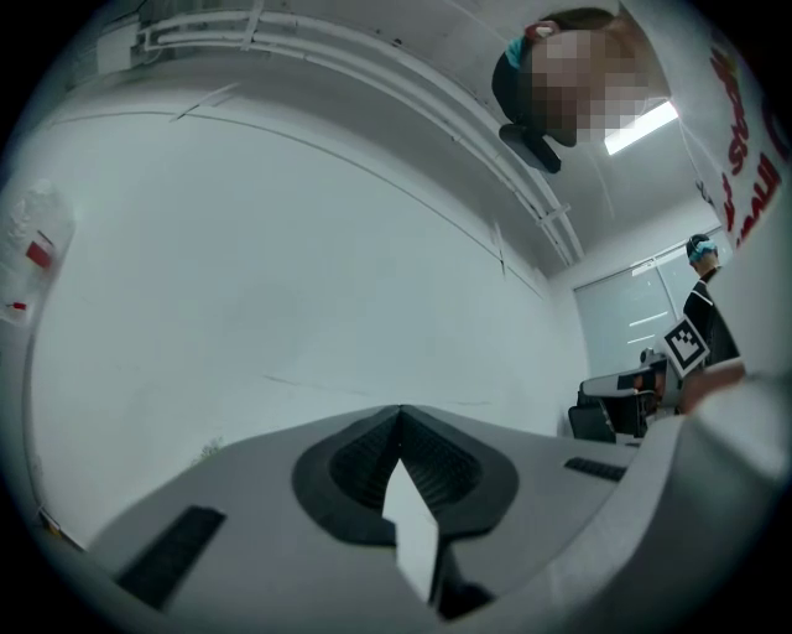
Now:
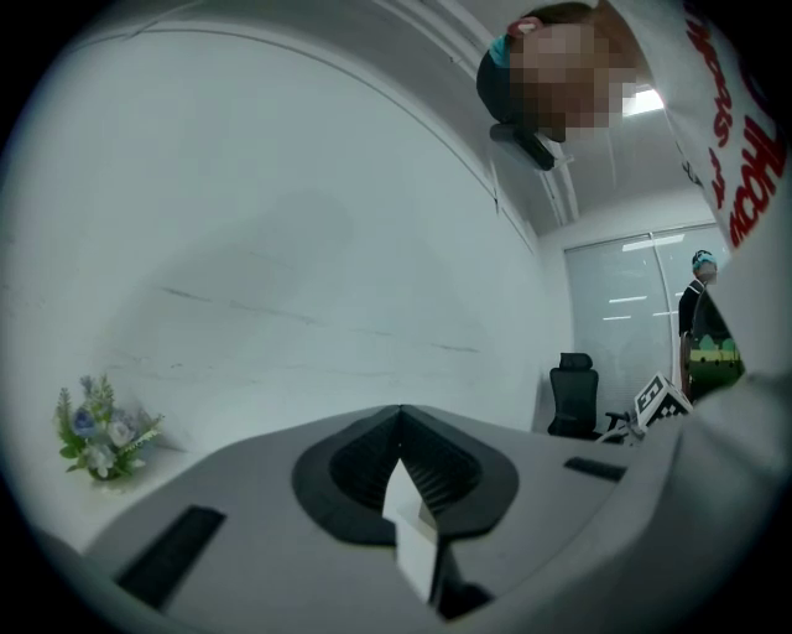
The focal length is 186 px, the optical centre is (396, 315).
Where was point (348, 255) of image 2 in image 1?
[387, 344]
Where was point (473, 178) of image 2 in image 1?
[479, 248]
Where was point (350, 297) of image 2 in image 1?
[390, 375]
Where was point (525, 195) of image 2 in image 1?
[531, 241]
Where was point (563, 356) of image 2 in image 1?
[580, 394]
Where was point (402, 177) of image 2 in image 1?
[421, 270]
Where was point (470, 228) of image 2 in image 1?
[479, 298]
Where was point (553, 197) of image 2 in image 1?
[556, 242]
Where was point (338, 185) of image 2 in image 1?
[376, 289]
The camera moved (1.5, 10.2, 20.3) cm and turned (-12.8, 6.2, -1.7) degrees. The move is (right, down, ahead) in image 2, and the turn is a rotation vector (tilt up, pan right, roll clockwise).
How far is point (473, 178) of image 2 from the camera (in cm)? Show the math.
Same point in image 1: (479, 248)
Lens distortion: too large to triangulate
Depth ≈ 92.1 cm
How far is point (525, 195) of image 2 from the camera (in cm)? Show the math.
Same point in image 1: (531, 241)
Lens distortion: too large to triangulate
Depth ≈ 194.4 cm
